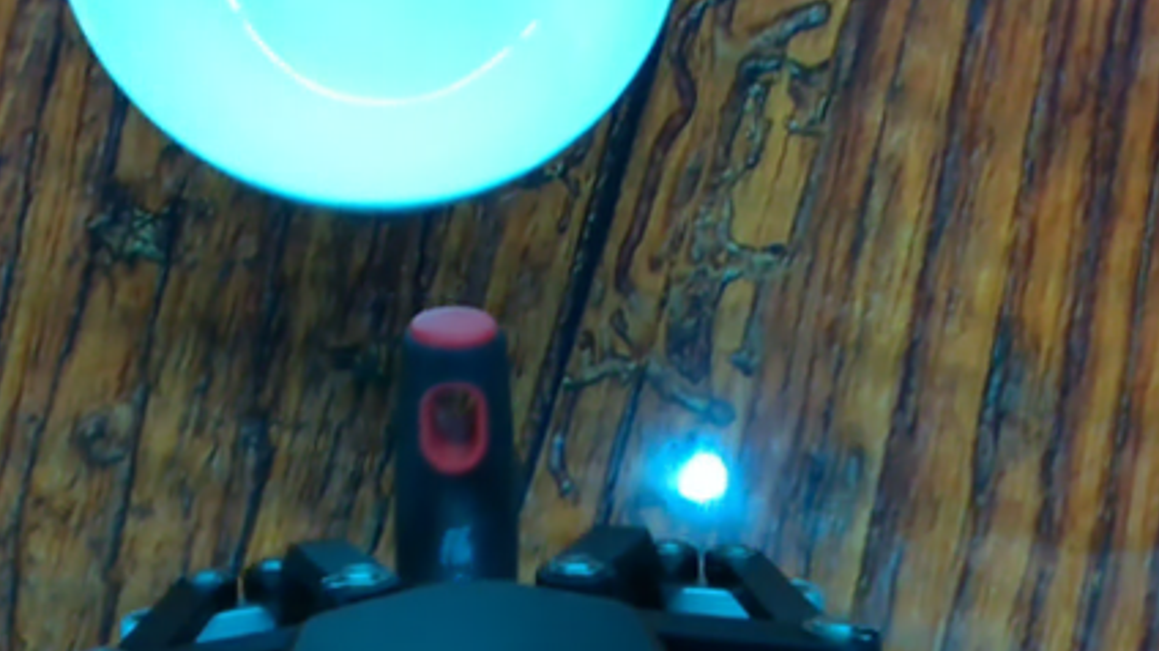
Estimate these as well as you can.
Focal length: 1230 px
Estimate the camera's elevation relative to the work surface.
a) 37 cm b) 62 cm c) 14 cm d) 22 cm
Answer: a)
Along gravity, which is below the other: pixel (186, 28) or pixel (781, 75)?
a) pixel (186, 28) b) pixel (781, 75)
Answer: b)
